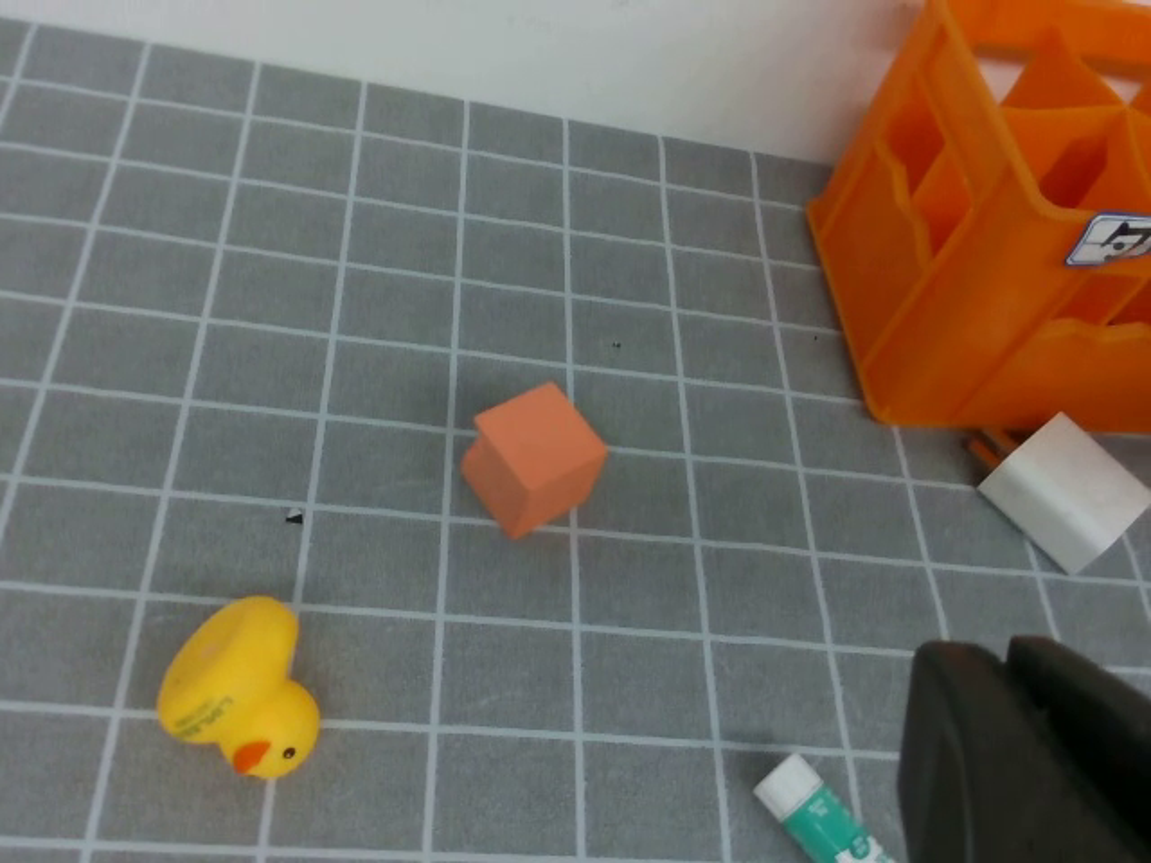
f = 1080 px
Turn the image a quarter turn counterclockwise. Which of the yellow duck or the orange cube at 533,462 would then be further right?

the yellow duck

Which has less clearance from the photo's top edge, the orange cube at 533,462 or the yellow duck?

the orange cube

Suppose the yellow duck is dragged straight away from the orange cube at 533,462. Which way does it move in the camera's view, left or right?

left

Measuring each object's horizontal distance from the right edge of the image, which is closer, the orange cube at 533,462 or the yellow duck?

the orange cube

